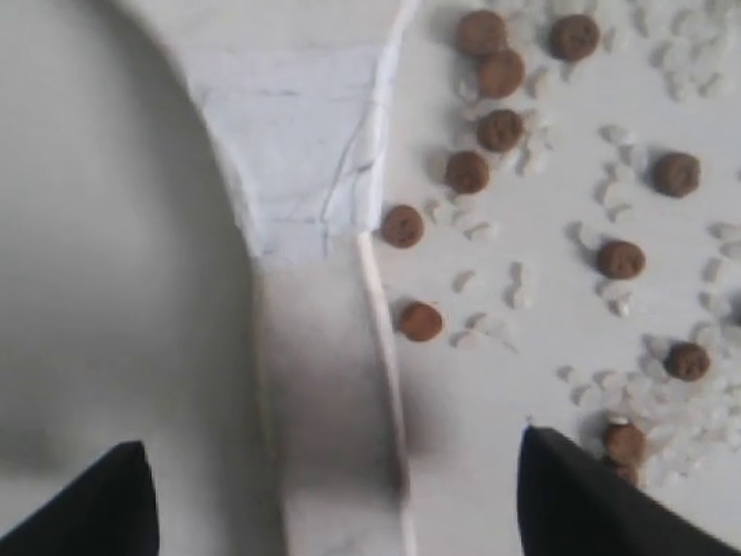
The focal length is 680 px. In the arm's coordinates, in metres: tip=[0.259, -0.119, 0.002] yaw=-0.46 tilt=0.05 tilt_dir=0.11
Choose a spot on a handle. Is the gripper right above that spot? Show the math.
Handle: at (328, 375)
Spot straight below the gripper: (335, 472)
Gap right in the picture ≈ -0.001 m
Gap up in the picture ≈ 0.018 m
Picture right, in the arm's axes = (cos(yaw), sin(yaw)) = (cos(-0.46), sin(-0.46)) = (0.896, -0.444)
Picture up, in the arm's axes = (-sin(yaw), cos(yaw)) = (0.444, 0.896)
Move = gap right × picture right + gap up × picture up = -0.001 × (0.896, -0.444) + 0.018 × (0.444, 0.896) = (0.007, 0.017) m
Goal = tip + move = (0.259, -0.119) + (0.007, 0.017) = (0.266, -0.102) m
Length of the move = √(0.007² + 0.017²) = 0.018 m
Lined up (within 0.02 m)? 0.018 < 0.02, so yes
